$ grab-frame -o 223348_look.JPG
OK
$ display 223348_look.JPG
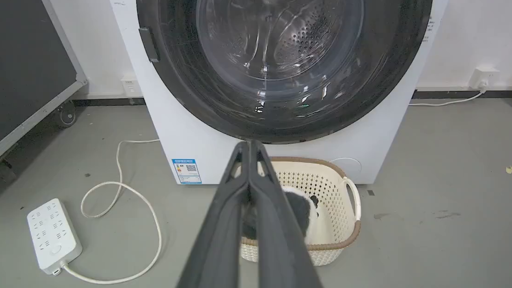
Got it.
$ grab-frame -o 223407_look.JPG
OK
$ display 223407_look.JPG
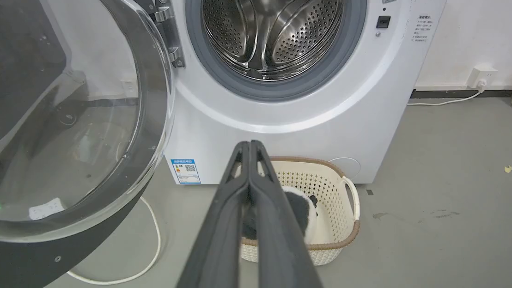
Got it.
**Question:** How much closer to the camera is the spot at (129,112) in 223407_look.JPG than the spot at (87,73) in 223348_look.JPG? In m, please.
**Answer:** 0.747 m.

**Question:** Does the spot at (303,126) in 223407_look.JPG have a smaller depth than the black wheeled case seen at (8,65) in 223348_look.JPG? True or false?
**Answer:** True.

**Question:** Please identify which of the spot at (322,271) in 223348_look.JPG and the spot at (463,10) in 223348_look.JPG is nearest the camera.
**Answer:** The spot at (322,271) in 223348_look.JPG.

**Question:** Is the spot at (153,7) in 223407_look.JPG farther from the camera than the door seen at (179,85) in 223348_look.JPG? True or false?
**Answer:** False.

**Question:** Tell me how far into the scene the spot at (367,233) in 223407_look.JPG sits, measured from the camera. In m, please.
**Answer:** ~0.603 m.

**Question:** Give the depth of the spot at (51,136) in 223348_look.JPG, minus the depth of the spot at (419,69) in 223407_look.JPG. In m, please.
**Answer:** 0.582 m.

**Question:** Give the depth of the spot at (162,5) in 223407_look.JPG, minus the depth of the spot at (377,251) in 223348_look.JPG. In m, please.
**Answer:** -0.165 m.

